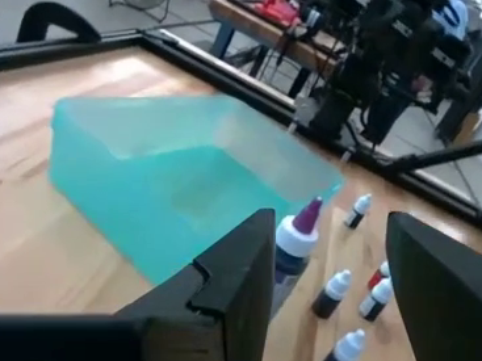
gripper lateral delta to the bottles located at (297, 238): 1.2 cm left
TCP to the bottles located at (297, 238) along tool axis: 14.4 cm
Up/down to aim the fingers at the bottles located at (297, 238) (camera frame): down
